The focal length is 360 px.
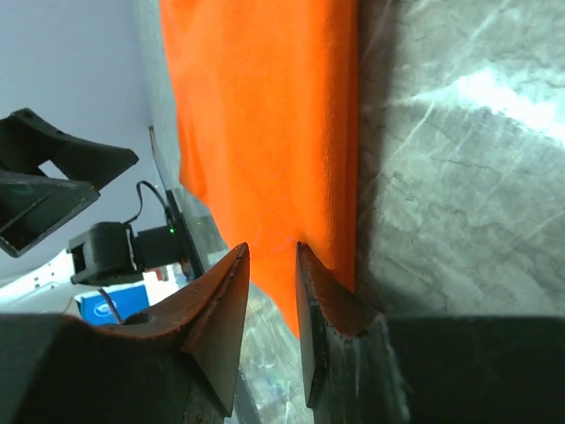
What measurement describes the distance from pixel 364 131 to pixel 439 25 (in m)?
0.034

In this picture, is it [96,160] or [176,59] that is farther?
[96,160]

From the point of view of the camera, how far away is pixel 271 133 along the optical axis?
138 mm

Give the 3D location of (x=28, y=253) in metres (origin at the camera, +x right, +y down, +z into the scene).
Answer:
(-0.533, 0.086, 0.756)

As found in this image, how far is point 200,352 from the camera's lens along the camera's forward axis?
7.0 cm

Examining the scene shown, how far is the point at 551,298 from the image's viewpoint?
63mm

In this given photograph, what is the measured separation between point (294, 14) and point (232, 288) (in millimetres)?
78

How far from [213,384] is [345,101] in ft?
0.250

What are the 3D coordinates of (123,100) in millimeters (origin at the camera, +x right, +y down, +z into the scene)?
(-300, -212, 681)

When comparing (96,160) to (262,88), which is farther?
(96,160)

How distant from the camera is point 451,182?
77mm

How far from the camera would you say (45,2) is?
54.3cm

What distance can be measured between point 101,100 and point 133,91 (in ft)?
0.192

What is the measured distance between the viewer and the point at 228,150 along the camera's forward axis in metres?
0.174

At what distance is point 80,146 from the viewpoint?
1.110ft

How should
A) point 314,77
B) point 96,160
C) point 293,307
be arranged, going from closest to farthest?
1. point 314,77
2. point 293,307
3. point 96,160

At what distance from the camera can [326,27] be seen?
0.282 ft

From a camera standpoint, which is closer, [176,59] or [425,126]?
[425,126]

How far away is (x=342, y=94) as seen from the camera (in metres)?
0.093

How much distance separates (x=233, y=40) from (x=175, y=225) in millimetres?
451

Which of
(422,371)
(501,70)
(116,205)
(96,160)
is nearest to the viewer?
(422,371)

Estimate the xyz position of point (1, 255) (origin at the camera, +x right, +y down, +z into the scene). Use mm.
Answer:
(-564, 88, 723)

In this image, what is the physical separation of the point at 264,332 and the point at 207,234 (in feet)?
0.503
